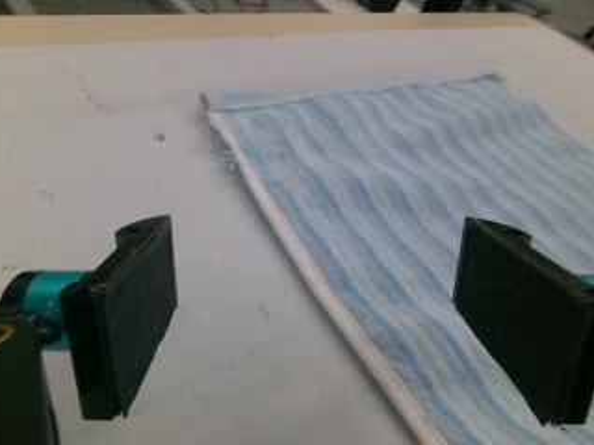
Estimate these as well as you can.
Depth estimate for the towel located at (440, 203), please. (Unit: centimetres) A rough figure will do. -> approx. 21 centimetres
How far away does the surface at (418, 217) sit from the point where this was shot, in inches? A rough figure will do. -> approx. 8 inches
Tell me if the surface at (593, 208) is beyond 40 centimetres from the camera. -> no
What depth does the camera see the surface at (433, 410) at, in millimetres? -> approx. 137 millimetres
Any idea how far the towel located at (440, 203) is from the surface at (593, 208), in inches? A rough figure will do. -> approx. 4 inches
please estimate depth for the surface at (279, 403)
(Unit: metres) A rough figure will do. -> approx. 0.13 metres
